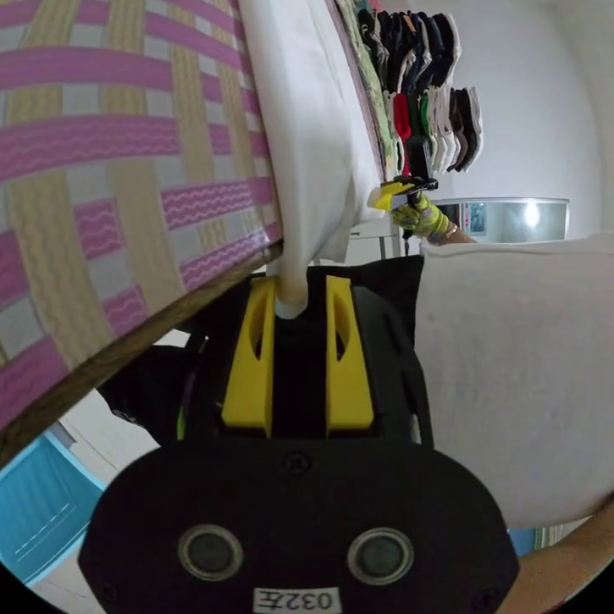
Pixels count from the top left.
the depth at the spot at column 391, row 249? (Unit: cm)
202.3cm
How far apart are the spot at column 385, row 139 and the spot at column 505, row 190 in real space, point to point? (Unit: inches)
78.4in
